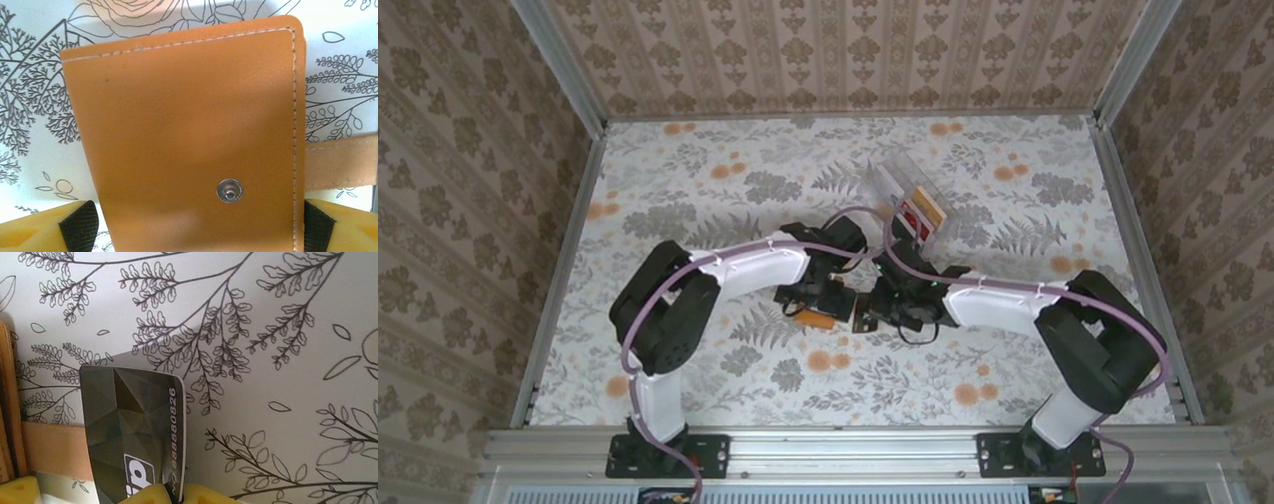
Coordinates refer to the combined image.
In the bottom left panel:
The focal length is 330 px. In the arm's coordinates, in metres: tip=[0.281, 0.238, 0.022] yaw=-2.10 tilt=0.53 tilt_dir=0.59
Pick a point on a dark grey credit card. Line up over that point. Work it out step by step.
Dark grey credit card: at (132, 436)
Going straight down, the gripper lands at: (194, 481)
Gap right in the image ≈ -0.016 m
Gap up in the image ≈ 0.015 m
Image right, in the arm's axes = (cos(yaw), sin(yaw)) = (cos(-2.10), sin(-2.10)) = (-0.505, -0.863)
Image up, in the arm's axes = (-sin(yaw), cos(yaw)) = (0.863, -0.505)
Move = gap right · image right + gap up · image up = -0.016 · (-0.505, -0.863) + 0.015 · (0.863, -0.505) = (0.021, 0.006) m
Goal = tip + move = (0.281, 0.238) + (0.021, 0.006) = (0.302, 0.244) m
Distance to move = √(0.021² + 0.006²) = 0.022 m
Lined up to begin with (within 0.02 m)? 0.022 ≥ 0.02, so no
